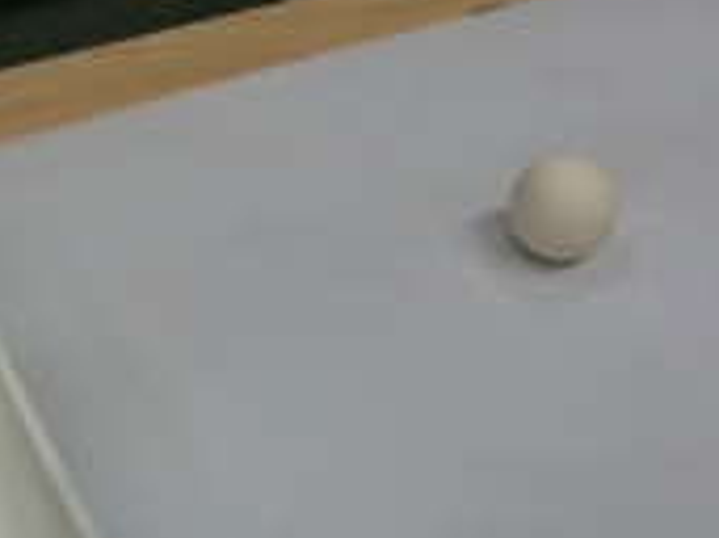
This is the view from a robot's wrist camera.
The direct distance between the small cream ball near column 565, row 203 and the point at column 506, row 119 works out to 107 millimeters.
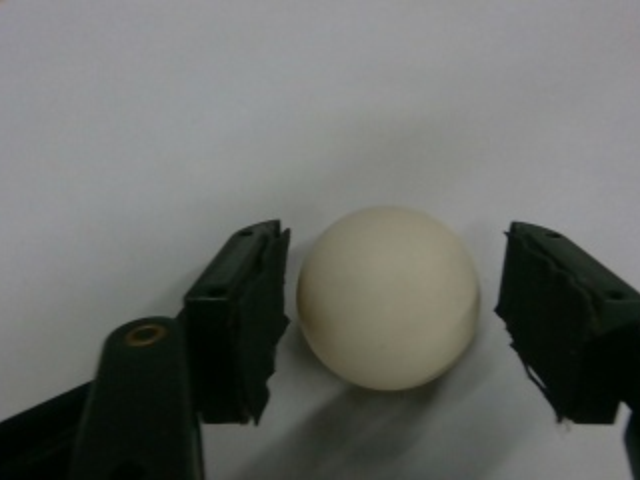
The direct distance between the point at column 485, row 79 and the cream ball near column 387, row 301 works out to 106 millimeters.
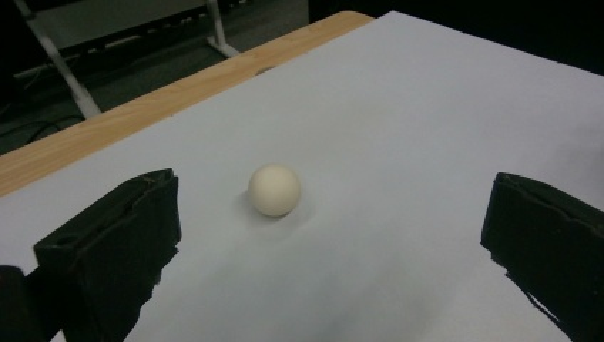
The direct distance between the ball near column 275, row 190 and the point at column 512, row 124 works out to 255 millimeters.
